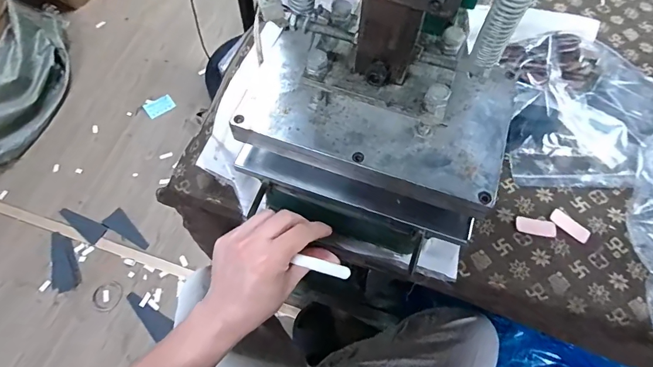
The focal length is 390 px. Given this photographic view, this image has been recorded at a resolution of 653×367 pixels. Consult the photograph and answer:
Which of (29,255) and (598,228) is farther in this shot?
(29,255)

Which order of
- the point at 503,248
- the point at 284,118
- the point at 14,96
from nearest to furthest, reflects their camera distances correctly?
the point at 284,118 → the point at 503,248 → the point at 14,96

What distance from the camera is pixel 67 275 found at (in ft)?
3.965

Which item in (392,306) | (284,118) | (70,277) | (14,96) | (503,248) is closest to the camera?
(284,118)

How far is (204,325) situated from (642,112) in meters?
0.678

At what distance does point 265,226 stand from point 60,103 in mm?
1470

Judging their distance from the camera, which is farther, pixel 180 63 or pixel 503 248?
pixel 180 63

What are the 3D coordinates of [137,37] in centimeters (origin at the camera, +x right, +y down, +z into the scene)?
(-79.2, -61.3, 164.6)

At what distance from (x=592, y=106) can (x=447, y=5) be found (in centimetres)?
43.0

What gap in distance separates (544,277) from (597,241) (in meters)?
0.095

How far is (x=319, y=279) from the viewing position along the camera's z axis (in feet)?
3.717

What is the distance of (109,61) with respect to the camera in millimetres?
1575

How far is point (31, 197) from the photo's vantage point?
4.456 feet

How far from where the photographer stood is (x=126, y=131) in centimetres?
143.2

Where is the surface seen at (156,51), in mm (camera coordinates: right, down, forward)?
(-693, -538, 1605)

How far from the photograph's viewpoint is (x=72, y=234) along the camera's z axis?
126.0 centimetres

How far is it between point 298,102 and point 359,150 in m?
0.086

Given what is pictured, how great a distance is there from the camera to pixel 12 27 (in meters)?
1.323

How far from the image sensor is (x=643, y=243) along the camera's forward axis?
500 millimetres

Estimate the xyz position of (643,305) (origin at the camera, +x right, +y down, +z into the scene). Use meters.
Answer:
(0.378, 0.145, 0.468)

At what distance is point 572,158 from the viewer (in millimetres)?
553

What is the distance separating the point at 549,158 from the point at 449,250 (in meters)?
0.211

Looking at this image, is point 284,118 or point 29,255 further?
point 29,255
